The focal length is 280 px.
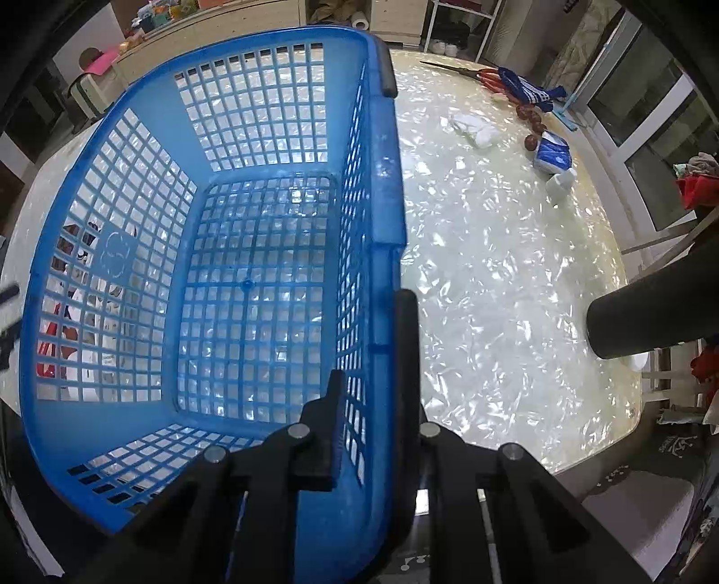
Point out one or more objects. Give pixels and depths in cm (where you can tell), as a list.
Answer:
- blue basket (252, 252): 19.7 cm
- blue-white packet (553, 155): 22.7 cm
- black cylinder (652, 310)
- white cloth (477, 128): 24.1 cm

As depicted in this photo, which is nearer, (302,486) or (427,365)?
(302,486)

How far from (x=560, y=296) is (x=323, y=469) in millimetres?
253

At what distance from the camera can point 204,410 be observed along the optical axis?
6.62 inches

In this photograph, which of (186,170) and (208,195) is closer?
(186,170)

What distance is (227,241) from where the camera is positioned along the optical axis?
0.198m

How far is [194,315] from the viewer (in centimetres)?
18.4

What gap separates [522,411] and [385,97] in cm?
23.1

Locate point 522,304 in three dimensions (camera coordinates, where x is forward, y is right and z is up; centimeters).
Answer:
(20.8, 13.8, 0.4)

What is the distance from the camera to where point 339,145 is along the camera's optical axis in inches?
7.55

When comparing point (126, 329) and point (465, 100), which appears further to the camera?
point (465, 100)

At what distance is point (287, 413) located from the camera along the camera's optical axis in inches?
6.76

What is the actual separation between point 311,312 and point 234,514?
5.67 inches

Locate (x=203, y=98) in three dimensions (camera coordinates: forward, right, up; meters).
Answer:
(0.135, -0.118, 0.157)

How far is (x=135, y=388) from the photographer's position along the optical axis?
0.135m

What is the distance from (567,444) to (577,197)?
284mm

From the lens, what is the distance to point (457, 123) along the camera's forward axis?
0.248 metres

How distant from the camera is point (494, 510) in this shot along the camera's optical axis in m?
0.053
